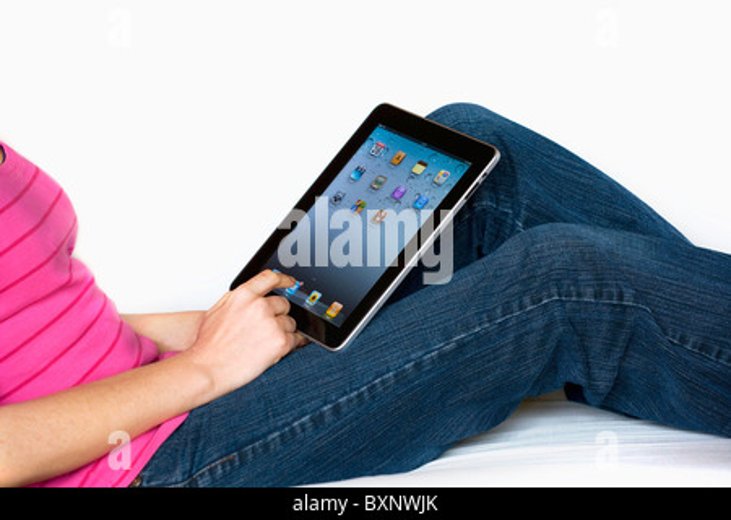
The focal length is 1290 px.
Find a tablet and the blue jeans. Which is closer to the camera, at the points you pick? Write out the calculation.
Tablet: at (371, 221), depth: about 124.0 cm
Blue jeans: at (488, 333), depth: about 112.4 cm
Depths: 112.4 < 124.0
Closer to the camera: blue jeans
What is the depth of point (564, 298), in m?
1.121
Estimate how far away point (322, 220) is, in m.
1.283
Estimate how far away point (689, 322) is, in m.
1.112
